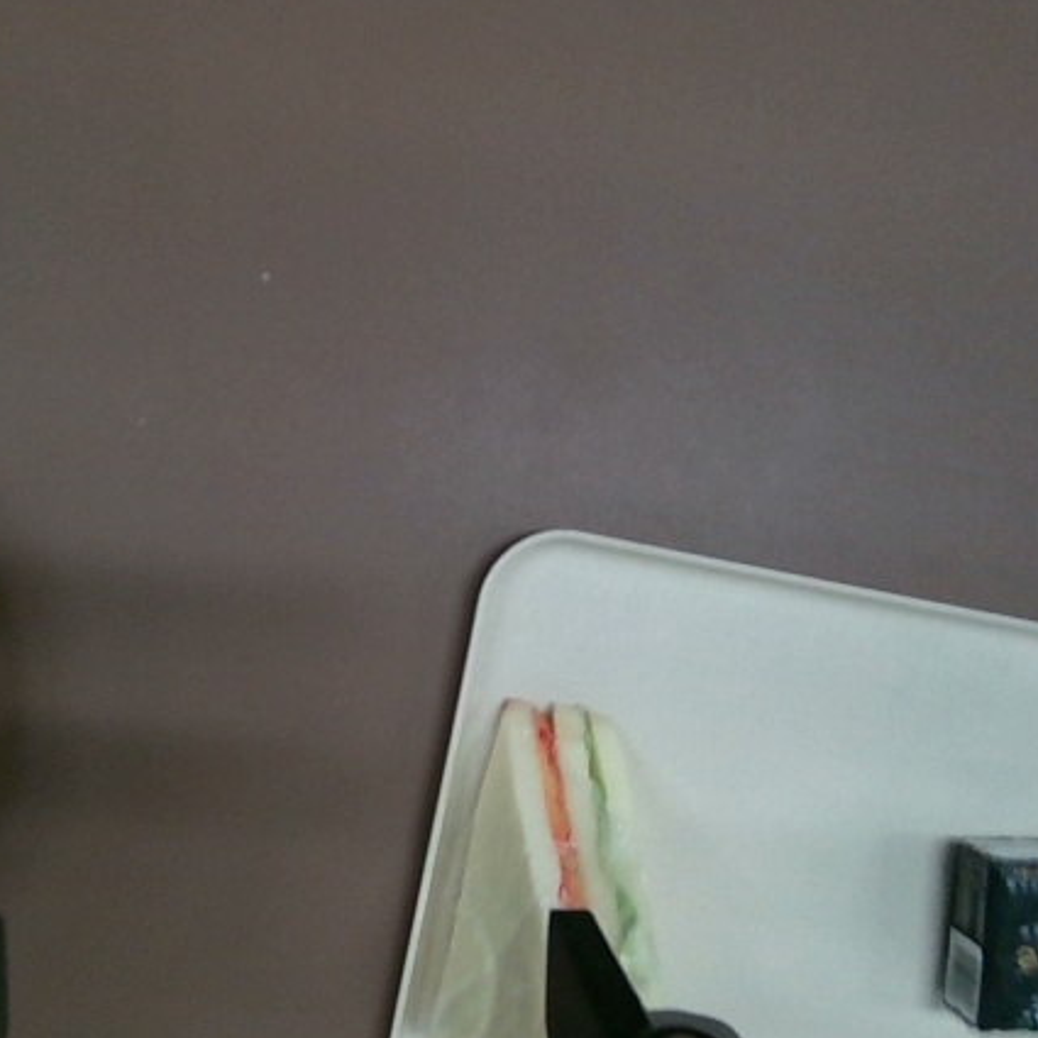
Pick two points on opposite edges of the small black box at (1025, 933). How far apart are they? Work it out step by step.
True size ≈ 7.7 cm
Edge pixels: (1025, 838), (1025, 1031)
Size in pixels = 1031 - 838 = 193 px
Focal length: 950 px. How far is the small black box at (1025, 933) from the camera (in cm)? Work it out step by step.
Distance from the camera = focal length · true size / size in pixels = 950 · 7.7 / 193 = 37.9 cm
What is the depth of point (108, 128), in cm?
37.3
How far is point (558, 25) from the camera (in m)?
0.38
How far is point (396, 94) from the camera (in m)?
0.38
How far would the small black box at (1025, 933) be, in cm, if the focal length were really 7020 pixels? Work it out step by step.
Distance from the camera = focal length · true size / size in pixels = 7020 · 7.7 / 193 = 280.1 cm
